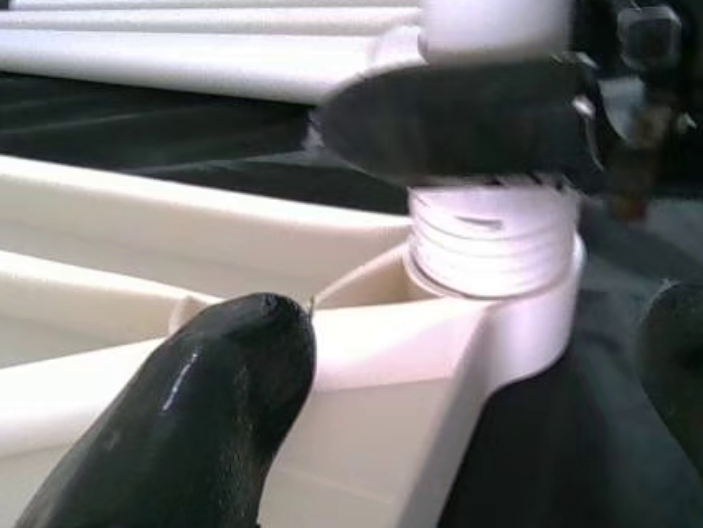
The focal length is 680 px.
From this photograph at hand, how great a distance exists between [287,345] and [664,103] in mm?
94

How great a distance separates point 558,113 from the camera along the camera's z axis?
0.438 ft

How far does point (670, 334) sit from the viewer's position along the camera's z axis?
8.4 cm

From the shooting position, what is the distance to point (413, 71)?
0.503 ft

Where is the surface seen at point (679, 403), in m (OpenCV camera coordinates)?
(0.044, 0.019, 0.086)

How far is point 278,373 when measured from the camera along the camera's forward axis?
84 millimetres

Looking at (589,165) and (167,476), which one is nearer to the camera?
(167,476)

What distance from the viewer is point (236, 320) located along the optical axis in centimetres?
8.5

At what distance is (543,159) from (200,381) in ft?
0.311

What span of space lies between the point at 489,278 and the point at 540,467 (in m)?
0.067

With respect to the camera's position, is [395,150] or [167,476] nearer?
[167,476]

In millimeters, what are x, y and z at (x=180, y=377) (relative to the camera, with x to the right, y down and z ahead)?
(-18, 12, 73)

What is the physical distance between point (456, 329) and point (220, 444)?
0.149m

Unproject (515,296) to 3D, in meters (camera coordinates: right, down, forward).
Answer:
(0.052, 0.010, 0.211)

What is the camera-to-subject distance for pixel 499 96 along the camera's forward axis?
0.139 metres

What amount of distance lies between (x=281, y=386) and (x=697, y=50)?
0.336ft

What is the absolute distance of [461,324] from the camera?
0.689 ft

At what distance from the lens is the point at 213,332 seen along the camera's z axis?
81mm

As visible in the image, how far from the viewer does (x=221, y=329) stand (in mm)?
82

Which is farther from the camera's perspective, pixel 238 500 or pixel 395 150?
pixel 395 150

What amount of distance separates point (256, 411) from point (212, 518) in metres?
0.015
